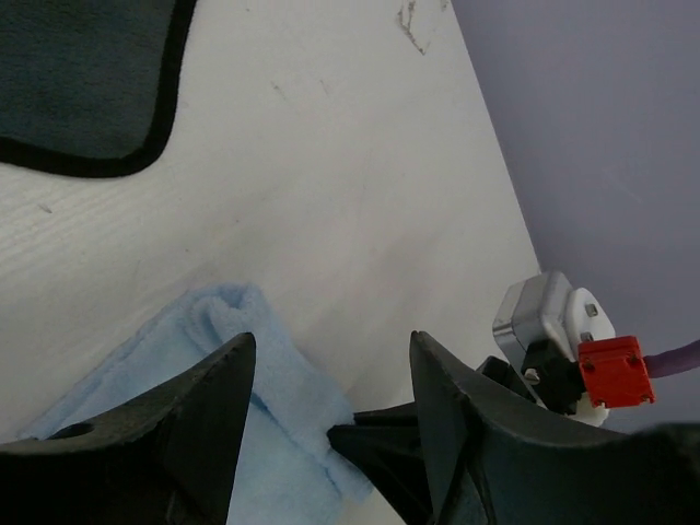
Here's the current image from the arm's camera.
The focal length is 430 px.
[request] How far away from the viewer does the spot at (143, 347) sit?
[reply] About 21.2 cm.
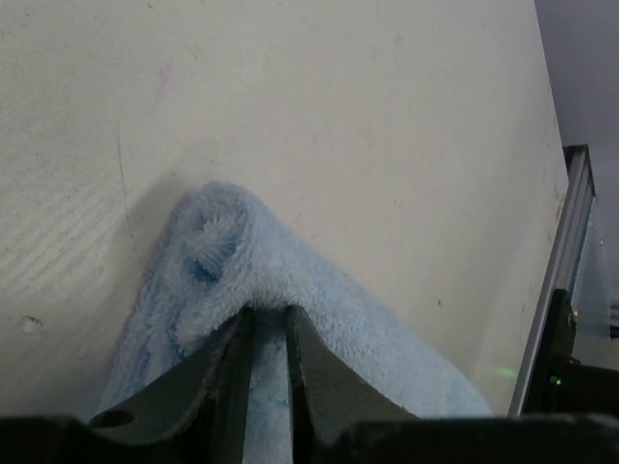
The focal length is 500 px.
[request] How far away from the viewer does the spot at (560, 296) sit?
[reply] About 48.0 cm.
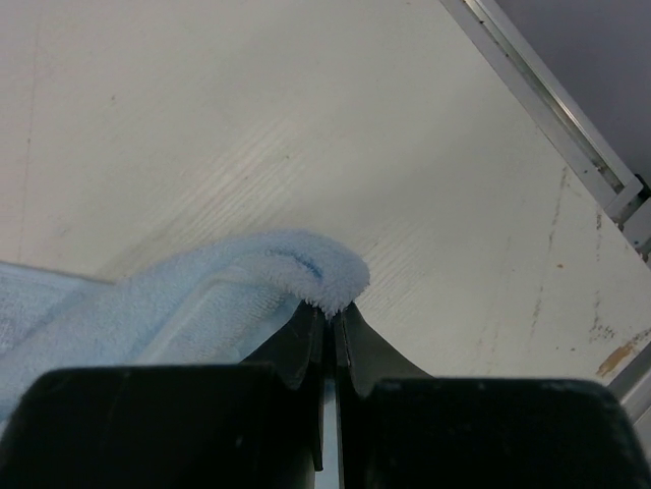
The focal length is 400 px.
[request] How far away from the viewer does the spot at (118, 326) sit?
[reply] About 20.1 cm.
